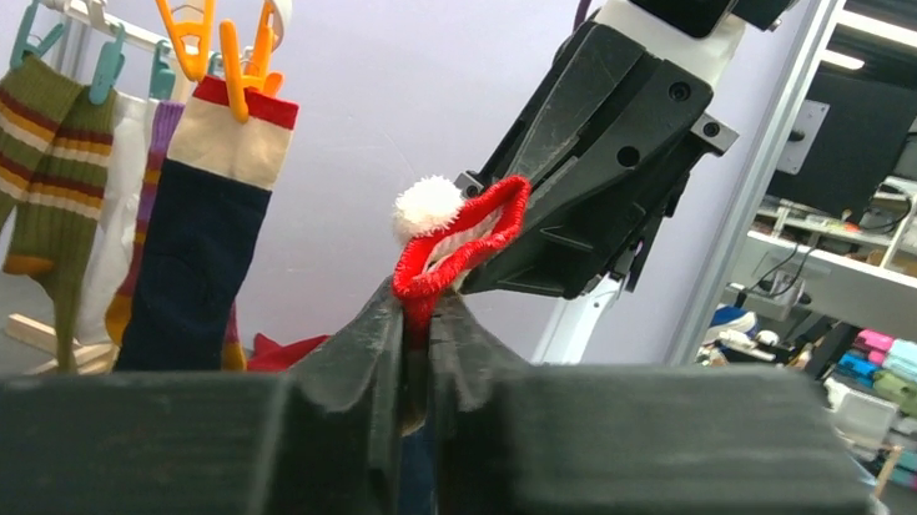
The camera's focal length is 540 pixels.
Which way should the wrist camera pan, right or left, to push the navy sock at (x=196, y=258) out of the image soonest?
right

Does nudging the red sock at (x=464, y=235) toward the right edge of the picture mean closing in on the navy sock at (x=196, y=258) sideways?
no

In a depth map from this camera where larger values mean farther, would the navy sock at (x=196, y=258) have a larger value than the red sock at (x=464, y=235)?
yes

